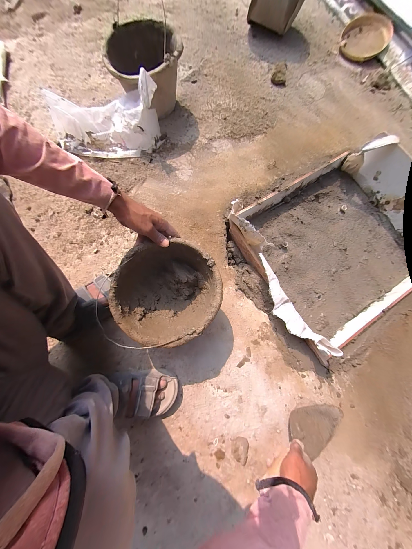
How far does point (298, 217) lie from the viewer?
2.093 feet

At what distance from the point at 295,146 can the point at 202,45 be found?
2.014 feet

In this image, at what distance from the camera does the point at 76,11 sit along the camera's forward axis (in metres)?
0.801

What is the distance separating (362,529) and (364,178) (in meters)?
0.990

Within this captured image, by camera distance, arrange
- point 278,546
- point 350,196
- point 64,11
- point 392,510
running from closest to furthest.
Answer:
point 278,546 < point 392,510 < point 350,196 < point 64,11

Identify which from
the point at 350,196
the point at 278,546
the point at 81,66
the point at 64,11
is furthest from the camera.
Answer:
the point at 64,11

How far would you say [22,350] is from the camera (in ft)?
0.967

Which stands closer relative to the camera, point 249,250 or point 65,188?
point 65,188

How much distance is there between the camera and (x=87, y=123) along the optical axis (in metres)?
0.614

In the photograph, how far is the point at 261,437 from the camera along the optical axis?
46.3cm

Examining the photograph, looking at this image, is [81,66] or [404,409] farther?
[81,66]

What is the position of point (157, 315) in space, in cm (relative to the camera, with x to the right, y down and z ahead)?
(-12.6, 10.8, 45.9)

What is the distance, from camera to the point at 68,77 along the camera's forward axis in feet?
2.309

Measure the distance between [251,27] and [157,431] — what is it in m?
1.529

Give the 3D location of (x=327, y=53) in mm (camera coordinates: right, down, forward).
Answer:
(507, -924, 733)

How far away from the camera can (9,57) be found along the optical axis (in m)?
0.721

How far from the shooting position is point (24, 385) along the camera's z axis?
289 millimetres

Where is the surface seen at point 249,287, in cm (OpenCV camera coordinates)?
(13.6, 4.1, 54.4)

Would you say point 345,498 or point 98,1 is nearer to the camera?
point 345,498

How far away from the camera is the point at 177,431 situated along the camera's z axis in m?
0.464

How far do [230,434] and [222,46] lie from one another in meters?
1.387

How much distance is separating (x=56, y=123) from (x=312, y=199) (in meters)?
0.925

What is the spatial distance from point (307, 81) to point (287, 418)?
1.201m
